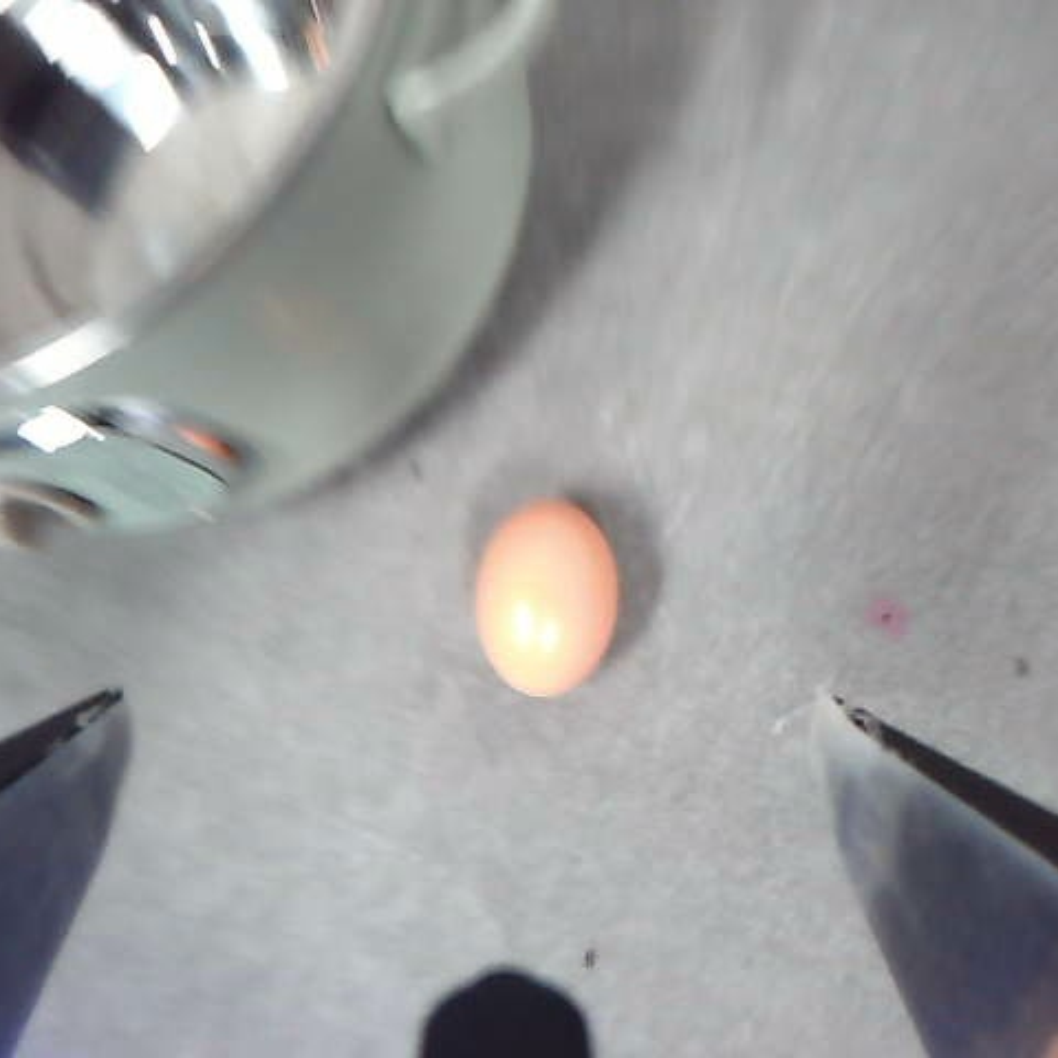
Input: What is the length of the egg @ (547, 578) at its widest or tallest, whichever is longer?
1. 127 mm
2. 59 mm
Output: 2
